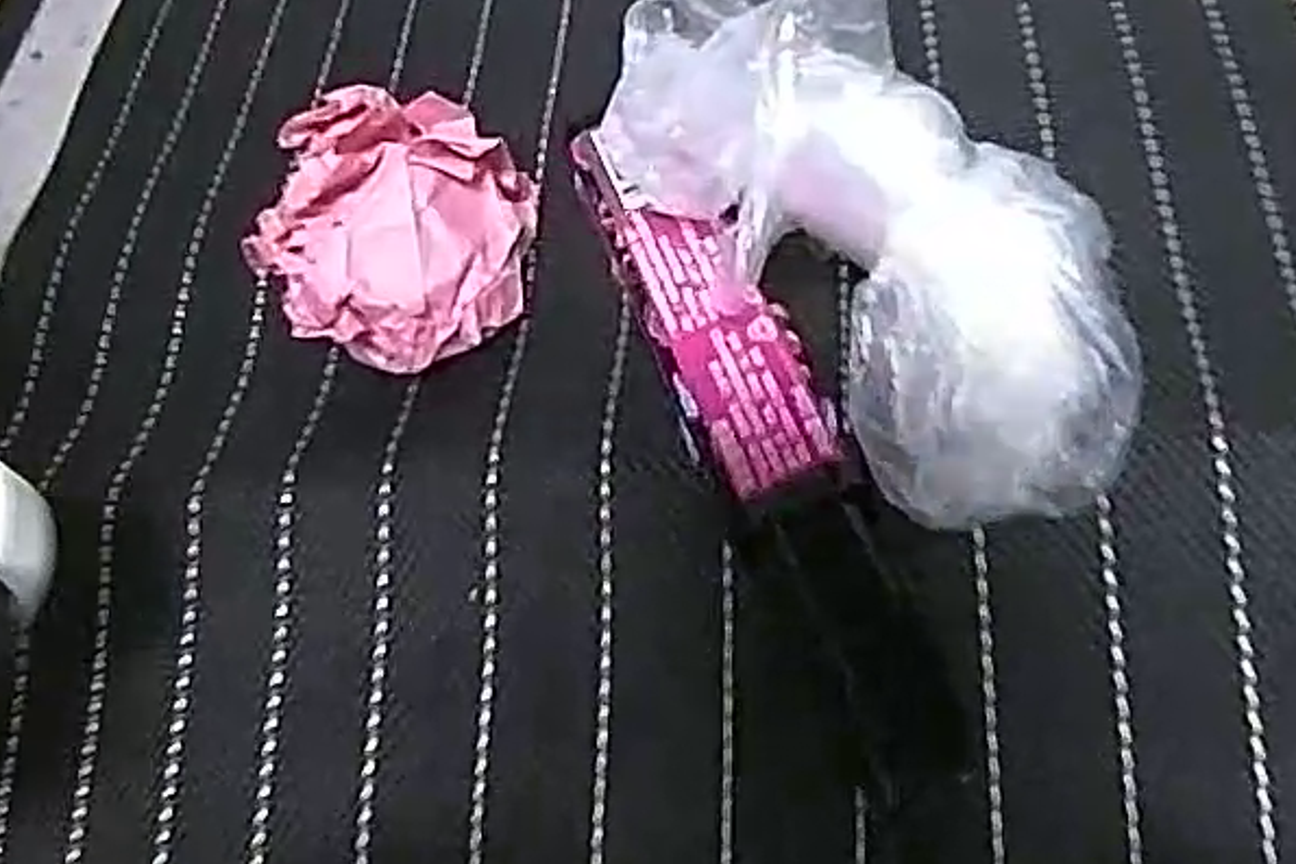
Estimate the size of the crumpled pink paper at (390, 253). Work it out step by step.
Real span ≈ 5.1 cm
Endpoints: (356, 362), (440, 96)
Span in pixels = √((440 - 356)² + (362 - 96)²) = 279 px
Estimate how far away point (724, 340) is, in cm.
20.1
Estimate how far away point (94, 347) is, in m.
0.269
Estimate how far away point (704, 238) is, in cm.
20.6
